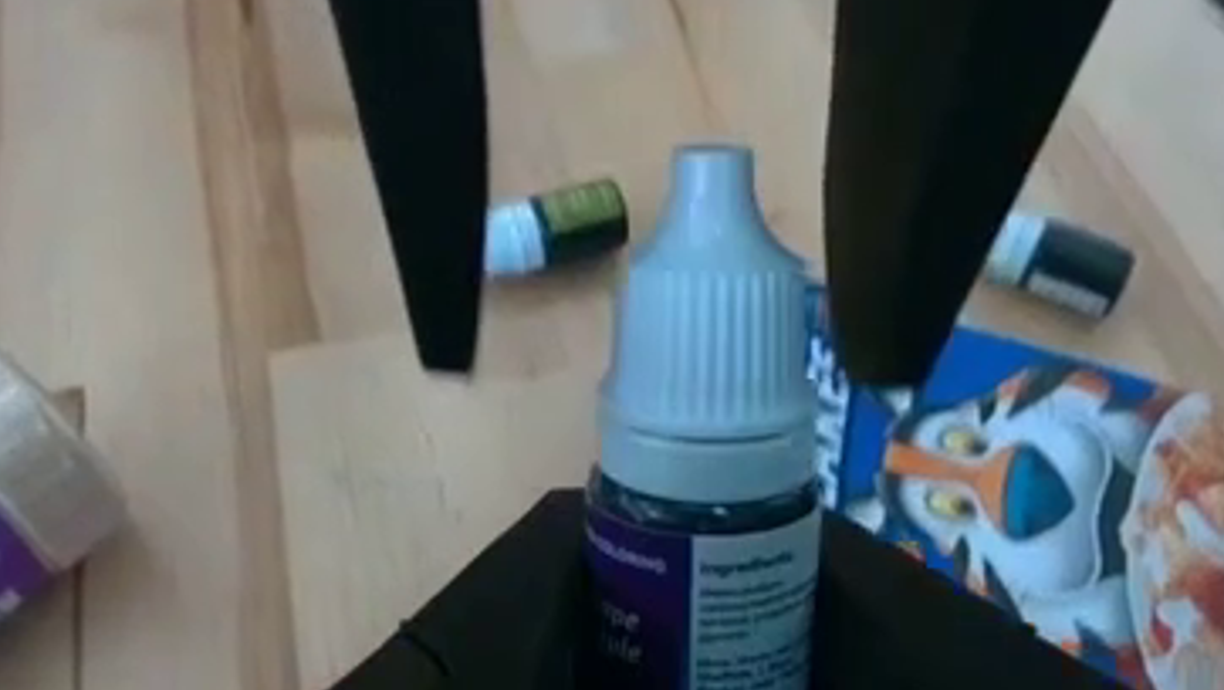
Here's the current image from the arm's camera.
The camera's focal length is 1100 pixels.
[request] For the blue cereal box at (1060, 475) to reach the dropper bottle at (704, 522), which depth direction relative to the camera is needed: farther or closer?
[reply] closer
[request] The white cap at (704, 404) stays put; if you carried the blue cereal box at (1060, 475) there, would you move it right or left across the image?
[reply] left
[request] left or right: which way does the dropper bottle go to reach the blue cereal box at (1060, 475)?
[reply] right
